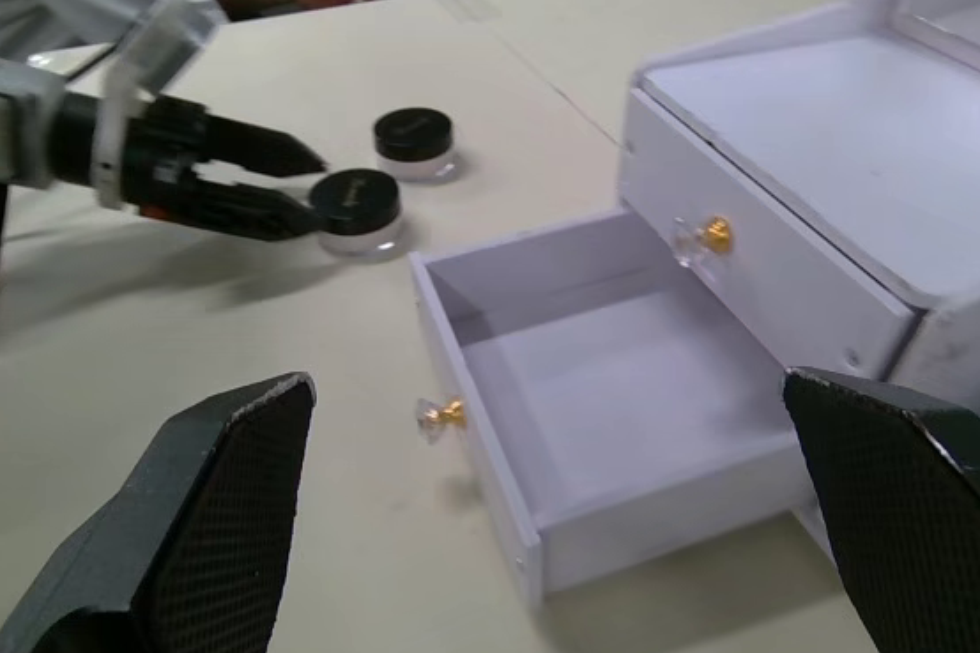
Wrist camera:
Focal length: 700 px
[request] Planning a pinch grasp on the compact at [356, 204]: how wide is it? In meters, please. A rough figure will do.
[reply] Around 0.04 m across.
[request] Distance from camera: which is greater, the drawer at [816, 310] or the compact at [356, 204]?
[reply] The compact is deeper.
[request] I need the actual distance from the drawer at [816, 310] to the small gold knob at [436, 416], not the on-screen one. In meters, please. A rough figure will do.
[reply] Approximately 0.14 m.
